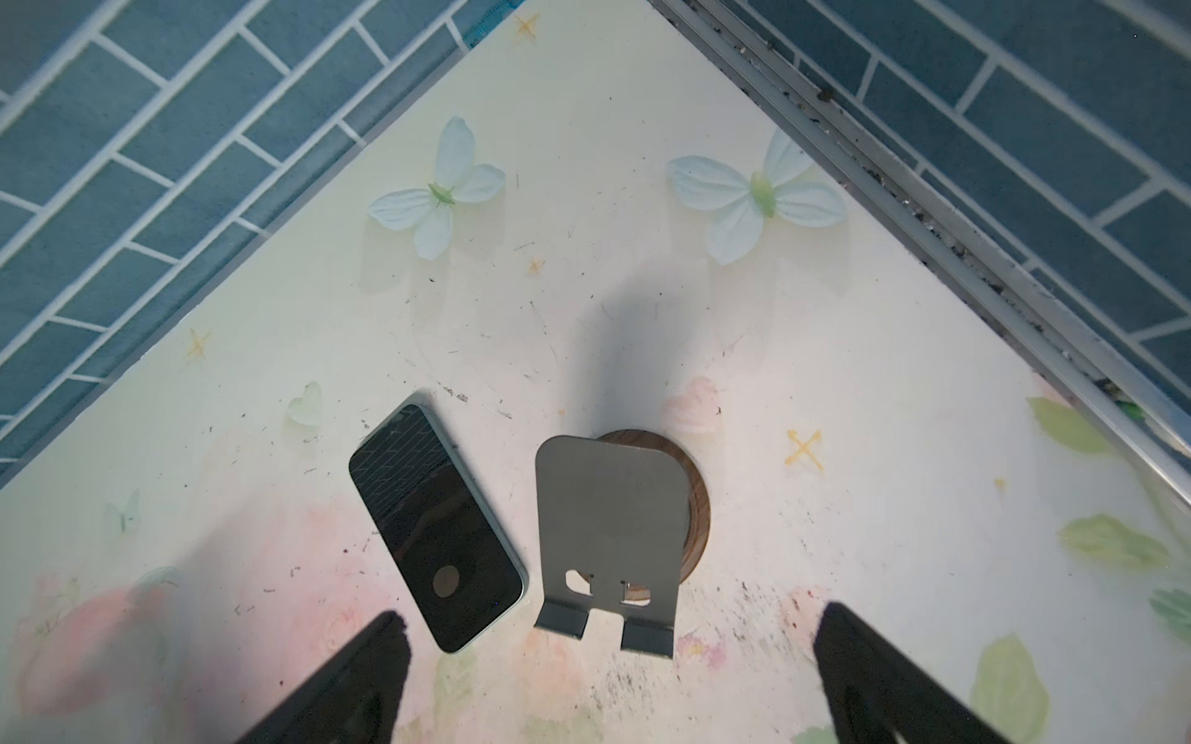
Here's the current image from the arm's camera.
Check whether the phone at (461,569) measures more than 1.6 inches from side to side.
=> yes
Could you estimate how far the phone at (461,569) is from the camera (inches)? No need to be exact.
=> 11 inches
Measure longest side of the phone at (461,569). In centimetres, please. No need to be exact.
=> 15 centimetres
